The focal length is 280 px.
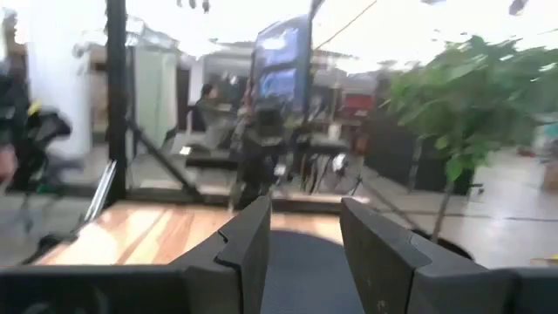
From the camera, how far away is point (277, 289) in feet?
1.556

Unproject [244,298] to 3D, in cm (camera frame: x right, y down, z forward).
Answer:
(-0.8, 3.1, 6.4)

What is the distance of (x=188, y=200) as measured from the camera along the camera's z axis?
0.781 metres

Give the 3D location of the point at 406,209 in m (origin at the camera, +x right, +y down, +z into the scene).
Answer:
(1.544, 0.617, 3.476)

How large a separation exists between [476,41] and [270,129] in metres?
0.395

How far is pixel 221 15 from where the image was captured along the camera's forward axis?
4039 mm

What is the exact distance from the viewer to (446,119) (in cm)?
39.3

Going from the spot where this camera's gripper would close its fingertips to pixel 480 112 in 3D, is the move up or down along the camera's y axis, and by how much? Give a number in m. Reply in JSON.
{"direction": "up", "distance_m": 0.077}

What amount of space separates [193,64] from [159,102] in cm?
77.4

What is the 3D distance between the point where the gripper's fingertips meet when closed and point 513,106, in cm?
35.1

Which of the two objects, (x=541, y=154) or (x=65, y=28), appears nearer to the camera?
(x=65, y=28)

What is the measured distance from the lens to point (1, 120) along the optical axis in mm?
651

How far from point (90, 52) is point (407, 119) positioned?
14.442 feet

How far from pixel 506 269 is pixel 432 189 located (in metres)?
4.599

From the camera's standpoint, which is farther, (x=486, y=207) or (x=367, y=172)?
(x=367, y=172)

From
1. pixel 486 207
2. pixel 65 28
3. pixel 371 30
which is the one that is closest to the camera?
pixel 65 28

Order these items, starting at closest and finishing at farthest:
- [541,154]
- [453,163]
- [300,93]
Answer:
[453,163], [300,93], [541,154]

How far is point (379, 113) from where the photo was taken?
477.8 cm

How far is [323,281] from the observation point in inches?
19.99

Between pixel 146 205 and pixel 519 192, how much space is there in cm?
583.3

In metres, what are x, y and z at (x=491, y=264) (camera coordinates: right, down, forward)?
(1.768, 0.884, 2.362)

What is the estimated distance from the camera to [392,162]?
4487 millimetres

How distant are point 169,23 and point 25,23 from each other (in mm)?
1601

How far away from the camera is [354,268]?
0.092m

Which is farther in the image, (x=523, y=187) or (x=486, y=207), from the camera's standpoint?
(x=523, y=187)

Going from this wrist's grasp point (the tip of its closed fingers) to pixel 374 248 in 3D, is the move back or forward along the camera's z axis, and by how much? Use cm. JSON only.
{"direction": "back", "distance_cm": 3.3}

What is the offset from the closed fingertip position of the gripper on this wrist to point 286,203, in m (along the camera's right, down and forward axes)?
(0.005, 0.110, 0.722)
